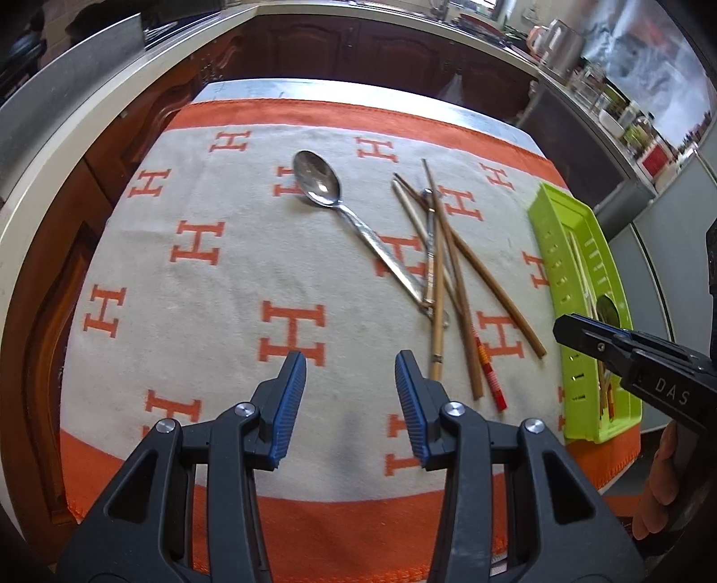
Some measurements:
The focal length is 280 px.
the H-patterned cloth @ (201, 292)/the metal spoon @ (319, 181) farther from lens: metal spoon
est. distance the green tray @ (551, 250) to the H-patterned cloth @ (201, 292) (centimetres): 35
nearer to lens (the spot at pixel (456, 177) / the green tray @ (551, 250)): green tray @ (551, 250)
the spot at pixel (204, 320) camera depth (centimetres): 18
